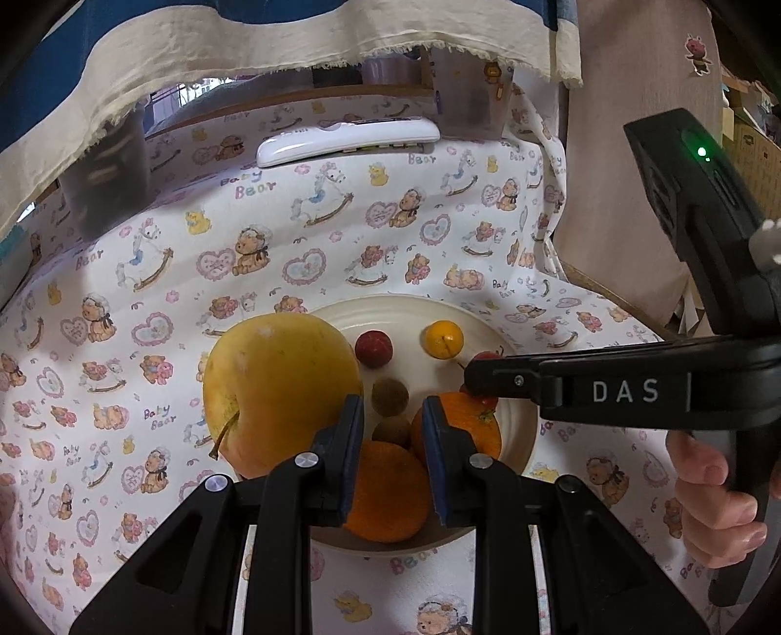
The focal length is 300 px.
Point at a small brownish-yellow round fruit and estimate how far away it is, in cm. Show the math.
Pixel: (443, 338)
Opposite edges: (422, 339), (463, 339)
Size in pixels = 463 - 422 = 41 px
Actual size ≈ 3.0 cm
Distance = focal length · actual size / size in pixels = 300 · 3.0 / 41 = 22.0 cm
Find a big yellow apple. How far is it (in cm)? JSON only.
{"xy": [280, 375], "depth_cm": 11.4}
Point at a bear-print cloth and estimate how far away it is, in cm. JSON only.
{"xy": [400, 206], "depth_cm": 23.3}
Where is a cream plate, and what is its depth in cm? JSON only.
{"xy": [402, 316], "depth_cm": 24.3}
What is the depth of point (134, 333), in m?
0.16
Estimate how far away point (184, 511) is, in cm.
5.2
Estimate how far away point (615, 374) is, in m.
0.06
